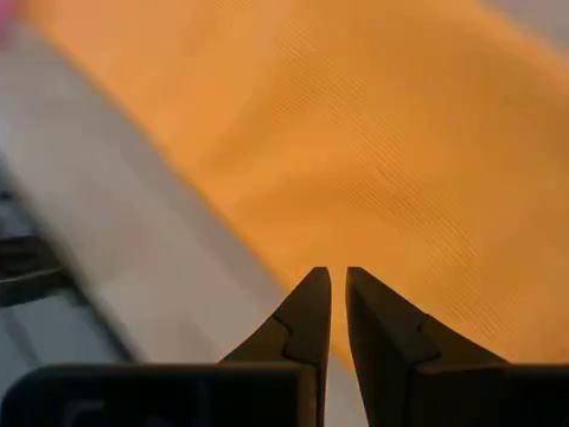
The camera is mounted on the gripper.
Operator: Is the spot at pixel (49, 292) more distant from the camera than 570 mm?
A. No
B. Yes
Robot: A.
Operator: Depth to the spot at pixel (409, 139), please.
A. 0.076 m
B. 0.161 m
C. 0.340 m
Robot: B.
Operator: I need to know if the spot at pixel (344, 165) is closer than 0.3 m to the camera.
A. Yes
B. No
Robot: A.
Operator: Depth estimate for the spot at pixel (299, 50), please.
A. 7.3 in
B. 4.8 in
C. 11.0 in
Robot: A.
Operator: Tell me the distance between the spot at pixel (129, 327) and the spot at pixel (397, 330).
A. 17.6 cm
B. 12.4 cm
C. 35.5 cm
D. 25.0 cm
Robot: D.
